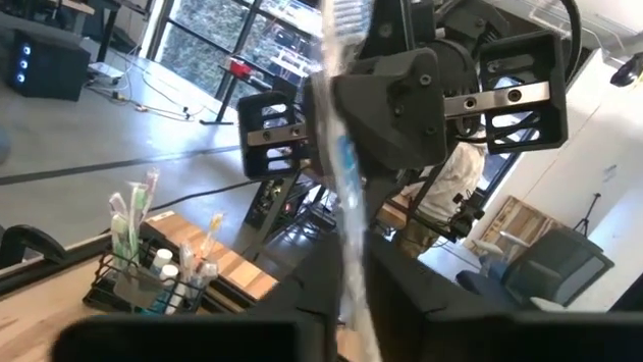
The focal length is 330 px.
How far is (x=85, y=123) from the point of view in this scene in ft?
9.204

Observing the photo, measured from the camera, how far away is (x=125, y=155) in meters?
2.665

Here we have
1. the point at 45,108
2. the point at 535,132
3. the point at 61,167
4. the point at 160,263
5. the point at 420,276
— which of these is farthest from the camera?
the point at 45,108

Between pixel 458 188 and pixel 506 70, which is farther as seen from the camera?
pixel 458 188

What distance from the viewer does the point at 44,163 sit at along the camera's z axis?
6.876ft

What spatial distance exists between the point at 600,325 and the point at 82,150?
301.5cm

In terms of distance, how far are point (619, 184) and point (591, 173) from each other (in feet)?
0.956

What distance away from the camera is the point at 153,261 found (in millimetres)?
492

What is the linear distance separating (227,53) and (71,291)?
4.630m

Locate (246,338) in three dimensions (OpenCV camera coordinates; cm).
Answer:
(-0.8, 1.7, 3.5)

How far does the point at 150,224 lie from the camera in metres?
0.719

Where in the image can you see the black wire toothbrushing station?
(148,282)

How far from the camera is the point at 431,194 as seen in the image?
1897mm

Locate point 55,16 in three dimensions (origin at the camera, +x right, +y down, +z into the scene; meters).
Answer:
(-2.381, -1.469, 2.948)

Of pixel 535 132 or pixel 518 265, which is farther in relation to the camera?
pixel 518 265

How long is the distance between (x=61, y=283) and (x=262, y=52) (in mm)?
4452

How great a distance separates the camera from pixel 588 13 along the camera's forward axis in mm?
3213

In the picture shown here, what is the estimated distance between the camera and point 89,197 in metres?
2.011
